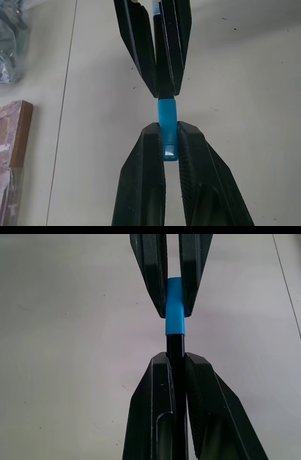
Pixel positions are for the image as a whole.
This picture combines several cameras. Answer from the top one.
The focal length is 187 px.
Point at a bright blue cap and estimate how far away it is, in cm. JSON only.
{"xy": [167, 113], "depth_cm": 10.1}
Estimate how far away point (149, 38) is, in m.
0.10
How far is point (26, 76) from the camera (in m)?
0.27
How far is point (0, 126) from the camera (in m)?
0.24
